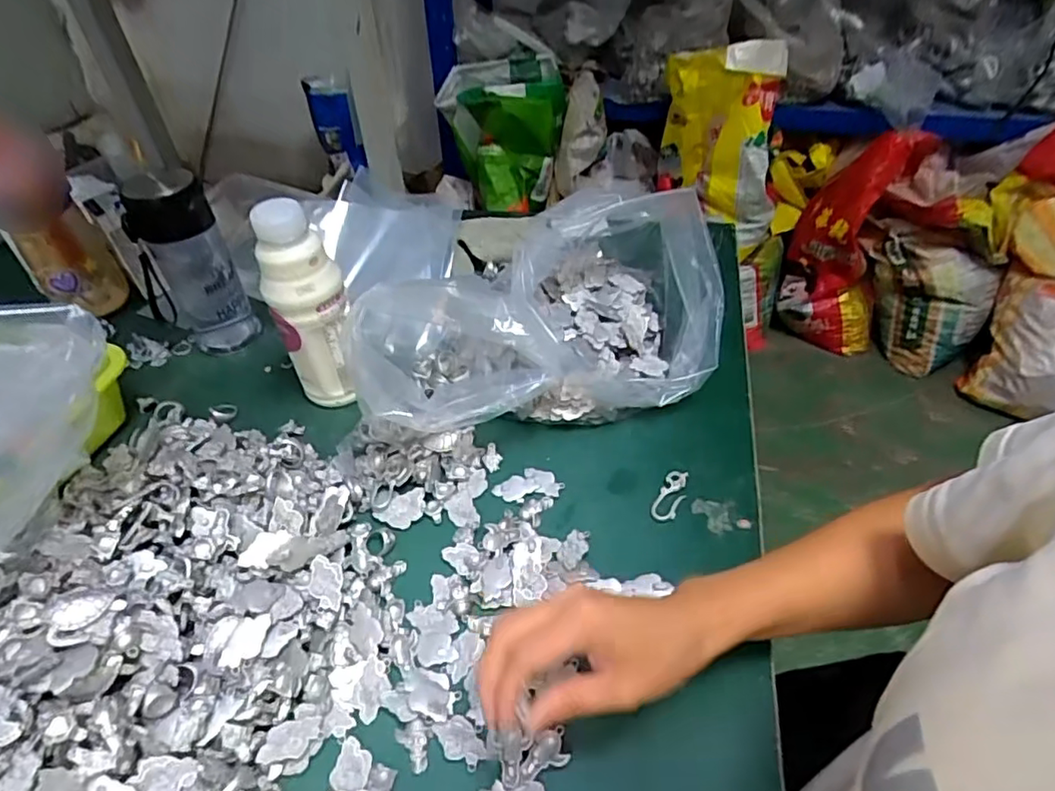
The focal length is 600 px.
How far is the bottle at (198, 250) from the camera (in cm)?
60.4
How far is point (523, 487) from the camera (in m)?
0.504
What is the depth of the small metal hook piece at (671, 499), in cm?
49.3
